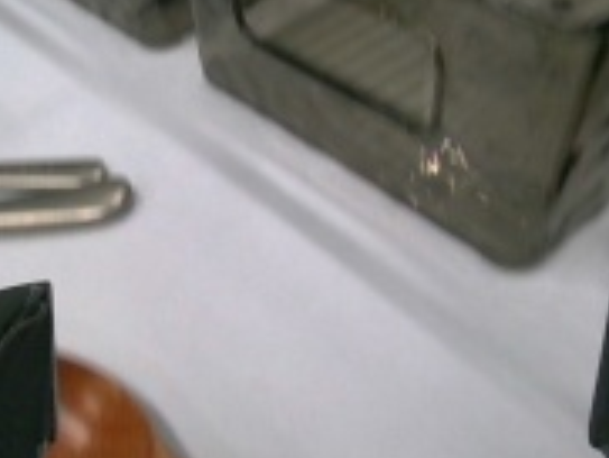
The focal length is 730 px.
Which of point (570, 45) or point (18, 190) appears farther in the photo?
point (18, 190)

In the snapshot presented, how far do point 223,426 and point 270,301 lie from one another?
41 millimetres

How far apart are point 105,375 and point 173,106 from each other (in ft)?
0.423

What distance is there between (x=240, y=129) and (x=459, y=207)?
0.090 meters

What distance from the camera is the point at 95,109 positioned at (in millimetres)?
278

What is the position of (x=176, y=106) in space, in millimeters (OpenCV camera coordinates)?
(-48, -46, 275)

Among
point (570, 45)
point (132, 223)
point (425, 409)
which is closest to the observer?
point (570, 45)

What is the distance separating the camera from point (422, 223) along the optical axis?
0.225 m

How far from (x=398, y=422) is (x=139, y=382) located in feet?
0.223

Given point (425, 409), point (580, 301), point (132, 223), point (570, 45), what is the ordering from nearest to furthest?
point (570, 45)
point (425, 409)
point (580, 301)
point (132, 223)

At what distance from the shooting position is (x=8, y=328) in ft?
0.254

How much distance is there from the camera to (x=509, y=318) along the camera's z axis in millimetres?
199

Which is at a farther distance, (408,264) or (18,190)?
(18,190)

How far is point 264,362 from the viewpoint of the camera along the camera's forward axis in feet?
0.633

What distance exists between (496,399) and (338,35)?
0.559ft

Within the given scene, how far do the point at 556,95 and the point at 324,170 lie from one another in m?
0.091

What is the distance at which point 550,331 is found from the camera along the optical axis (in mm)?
195

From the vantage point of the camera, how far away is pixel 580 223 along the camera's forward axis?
21.9cm

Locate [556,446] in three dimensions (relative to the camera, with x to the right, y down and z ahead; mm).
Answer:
(59, 51, 173)

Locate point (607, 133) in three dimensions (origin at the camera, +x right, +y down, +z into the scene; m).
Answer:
(0.076, -0.024, 0.191)

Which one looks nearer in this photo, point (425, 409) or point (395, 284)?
point (425, 409)

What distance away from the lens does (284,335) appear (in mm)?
199

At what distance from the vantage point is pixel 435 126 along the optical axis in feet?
0.657
